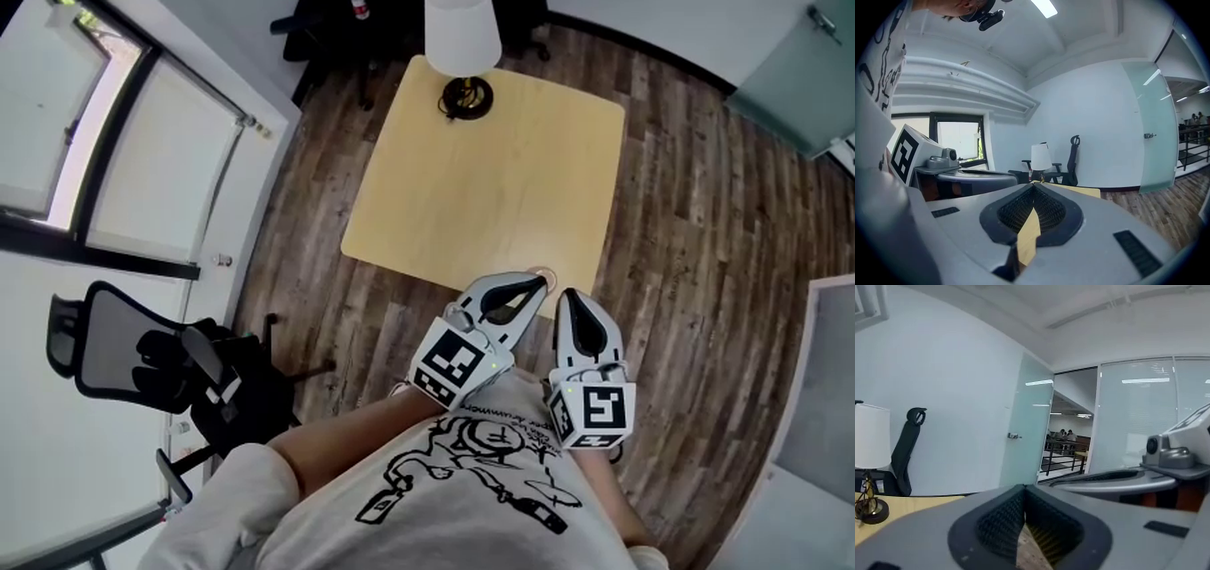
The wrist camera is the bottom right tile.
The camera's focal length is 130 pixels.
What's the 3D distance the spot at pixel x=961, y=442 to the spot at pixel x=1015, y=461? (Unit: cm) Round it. 91cm
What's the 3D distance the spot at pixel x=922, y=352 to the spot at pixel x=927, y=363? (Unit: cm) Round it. 14cm
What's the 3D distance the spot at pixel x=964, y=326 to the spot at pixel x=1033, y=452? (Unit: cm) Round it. 215cm
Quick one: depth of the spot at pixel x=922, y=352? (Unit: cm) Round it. 103cm
